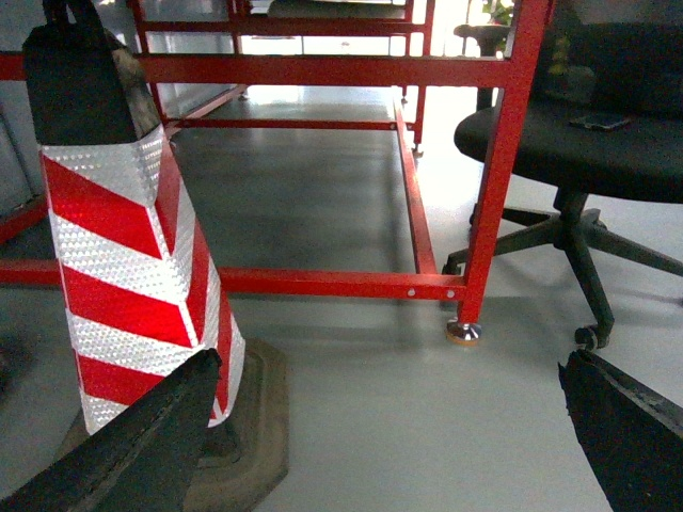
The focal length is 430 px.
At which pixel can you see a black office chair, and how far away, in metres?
[598, 118], 0.934 metres

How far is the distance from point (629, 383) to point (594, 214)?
143.1 centimetres

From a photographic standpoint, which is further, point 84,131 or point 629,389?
point 84,131

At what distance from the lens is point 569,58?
1053 mm

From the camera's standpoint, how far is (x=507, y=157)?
2.367 feet

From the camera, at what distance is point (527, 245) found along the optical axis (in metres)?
1.091

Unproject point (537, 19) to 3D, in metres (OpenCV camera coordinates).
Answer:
(0.270, -0.352, 0.605)

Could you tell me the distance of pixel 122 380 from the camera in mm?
577

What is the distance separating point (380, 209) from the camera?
4.999 ft

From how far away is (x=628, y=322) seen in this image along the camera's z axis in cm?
100.6

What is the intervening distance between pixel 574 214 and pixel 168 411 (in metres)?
1.149

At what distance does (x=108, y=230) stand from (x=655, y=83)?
1151mm

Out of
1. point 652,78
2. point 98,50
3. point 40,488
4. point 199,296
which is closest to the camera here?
point 40,488

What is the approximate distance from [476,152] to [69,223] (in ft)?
2.370

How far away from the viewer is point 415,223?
112.9 cm

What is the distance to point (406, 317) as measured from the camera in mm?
1020

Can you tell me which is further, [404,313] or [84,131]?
[404,313]

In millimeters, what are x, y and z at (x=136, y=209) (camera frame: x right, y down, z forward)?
(-244, -65, 489)
